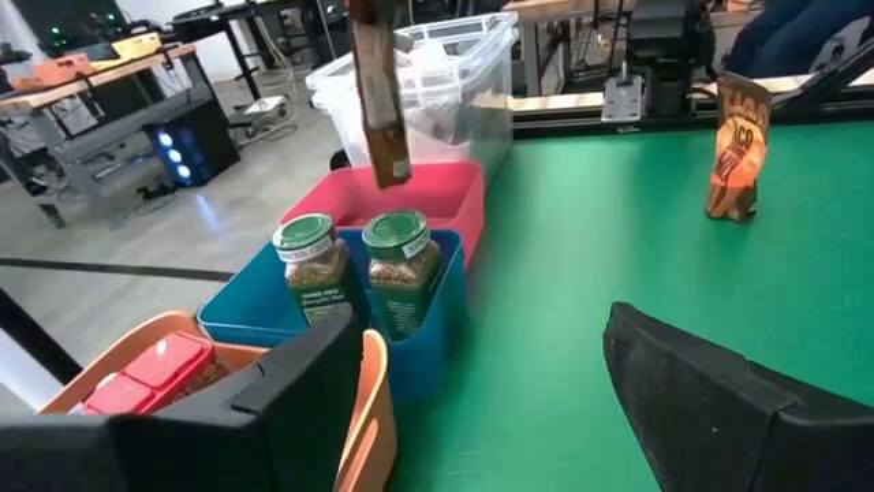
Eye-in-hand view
If the arm must approach the green-lidded jar at (x=402, y=246) from the side without crossing over the brownish sachet at (x=744, y=97) in the image, should it come from the right or left? Format: JSON
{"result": "left"}
After rotating the image 360 degrees, is the green-lidded jar at (x=402, y=246) on the left or right of the brownish sachet at (x=744, y=97)? Format: JSON
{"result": "left"}
If the image were displayed upside down on a monitor, which of the green-lidded jar at (x=402, y=246) or the brownish sachet at (x=744, y=97) would a viewer see further up the screen? Format: JSON
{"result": "the green-lidded jar"}
